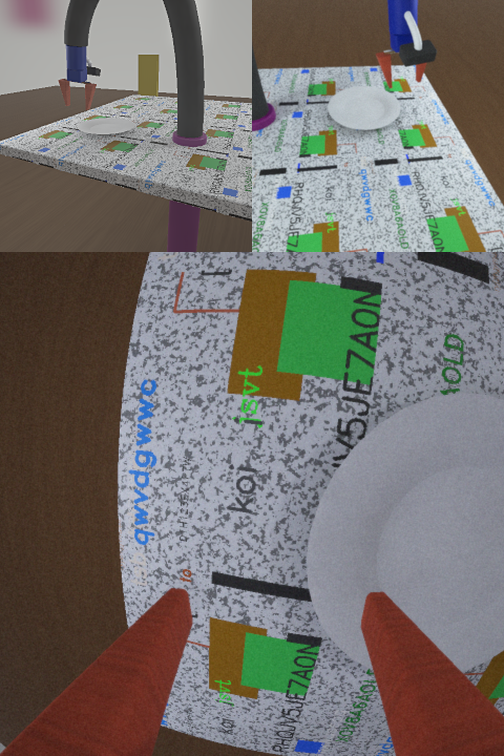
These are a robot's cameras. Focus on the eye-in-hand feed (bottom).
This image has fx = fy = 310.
How far is the plate from the end effector fingertips?
10.7 cm
